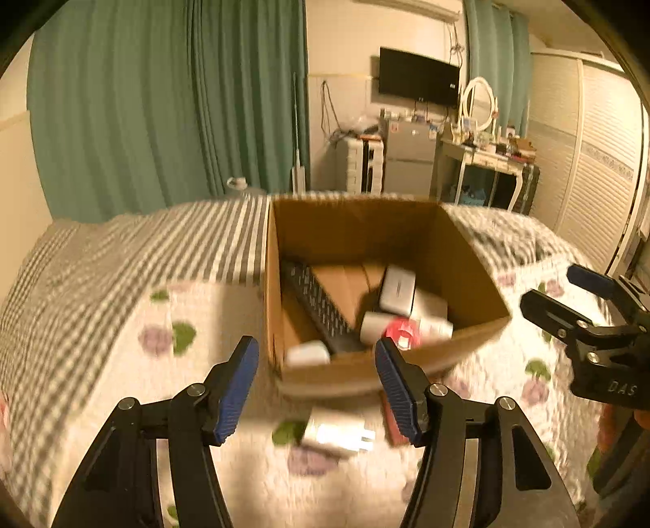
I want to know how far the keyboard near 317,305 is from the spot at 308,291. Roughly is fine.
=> In the real scene, the keyboard near 317,305 and the spot at 308,291 are separated by 2 cm, point to point.
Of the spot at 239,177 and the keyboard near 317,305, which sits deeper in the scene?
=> Between the spot at 239,177 and the keyboard near 317,305, the one lying at greater depth is the spot at 239,177.
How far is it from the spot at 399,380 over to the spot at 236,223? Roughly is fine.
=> The Euclidean distance from the spot at 399,380 to the spot at 236,223 measures 42 cm.
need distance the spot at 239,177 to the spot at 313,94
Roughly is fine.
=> Measured point to point, the spot at 239,177 and the spot at 313,94 are 98 cm apart.
